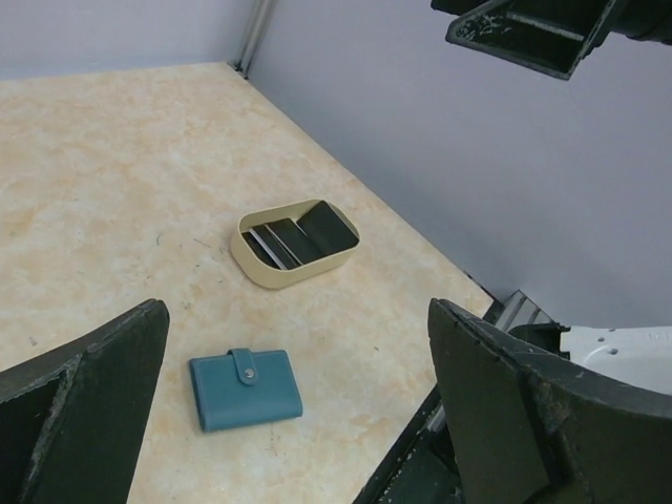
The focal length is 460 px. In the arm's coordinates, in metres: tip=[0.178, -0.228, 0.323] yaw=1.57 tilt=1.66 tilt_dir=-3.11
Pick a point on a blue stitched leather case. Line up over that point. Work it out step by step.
Blue stitched leather case: at (244, 380)
Going straight down, the gripper lands: below the image
Offset right in the image ≈ 0.061 m
Offset up in the image ≈ 0.142 m
Image right, in the arm's axes = (cos(yaw), sin(yaw)) = (cos(1.57), sin(1.57)) = (0.001, 1.000)
Image up, in the arm's axes = (-sin(yaw), cos(yaw)) = (-1.000, 0.001)
Move = offset right * image right + offset up * image up = 0.061 * (0.001, 1.000) + 0.142 * (-1.000, 0.001) = (-0.142, 0.061) m
Target = tip + move = (0.178, -0.228) + (-0.142, 0.061) = (0.036, -0.167) m
Distance to move = sqrt((-0.142)^2 + 0.061^2) = 0.155 m
Lined up before moving (within 0.02 m)? 0.155 >= 0.02, so no
